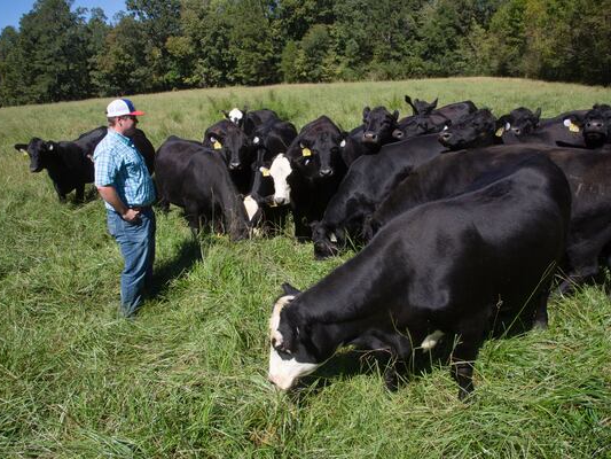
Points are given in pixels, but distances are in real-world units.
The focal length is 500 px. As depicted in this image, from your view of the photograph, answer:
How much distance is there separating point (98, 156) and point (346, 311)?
2.96 meters

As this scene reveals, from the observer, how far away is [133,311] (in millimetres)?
5423

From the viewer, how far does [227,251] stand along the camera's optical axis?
6.33 metres

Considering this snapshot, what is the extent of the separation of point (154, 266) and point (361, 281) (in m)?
3.91

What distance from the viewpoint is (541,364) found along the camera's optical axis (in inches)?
147

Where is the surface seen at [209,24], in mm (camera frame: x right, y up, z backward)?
(-13157, 27979, -68830)

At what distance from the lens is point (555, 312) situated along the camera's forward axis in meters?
4.65

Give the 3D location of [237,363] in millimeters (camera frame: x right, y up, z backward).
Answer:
(-567, -1121, -4220)

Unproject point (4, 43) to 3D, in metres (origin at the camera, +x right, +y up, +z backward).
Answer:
(-46.95, 29.02, -78.90)

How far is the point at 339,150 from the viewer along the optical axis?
8125mm

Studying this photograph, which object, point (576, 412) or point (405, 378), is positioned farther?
point (405, 378)

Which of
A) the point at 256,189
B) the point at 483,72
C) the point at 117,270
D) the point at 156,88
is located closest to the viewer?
the point at 117,270

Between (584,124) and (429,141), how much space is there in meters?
2.02

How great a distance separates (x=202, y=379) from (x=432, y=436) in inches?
71.3

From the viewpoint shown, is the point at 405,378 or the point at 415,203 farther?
the point at 415,203

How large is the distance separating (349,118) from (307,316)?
12.2 meters

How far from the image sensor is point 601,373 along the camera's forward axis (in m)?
3.44

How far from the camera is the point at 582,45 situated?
122 ft

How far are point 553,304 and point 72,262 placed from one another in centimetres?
582

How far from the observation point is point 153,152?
1173 cm

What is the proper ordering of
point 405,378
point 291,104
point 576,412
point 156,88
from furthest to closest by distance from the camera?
point 156,88 > point 291,104 > point 405,378 > point 576,412

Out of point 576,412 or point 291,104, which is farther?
point 291,104

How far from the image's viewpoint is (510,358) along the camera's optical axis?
394 cm
